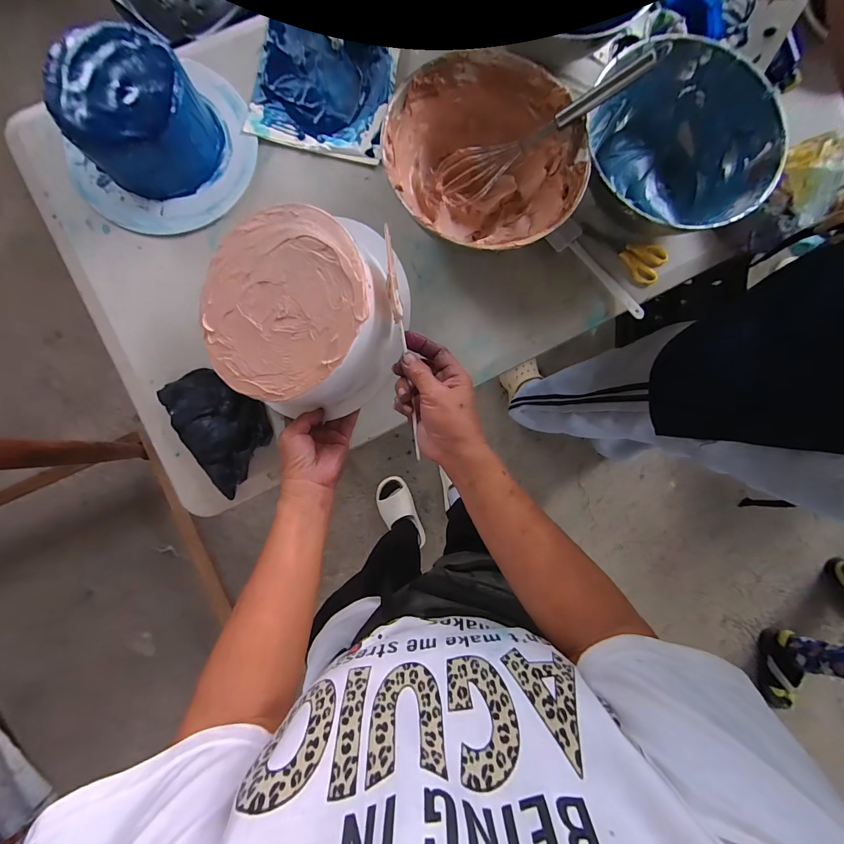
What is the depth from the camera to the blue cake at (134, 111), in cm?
44.2
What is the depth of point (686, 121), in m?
0.43
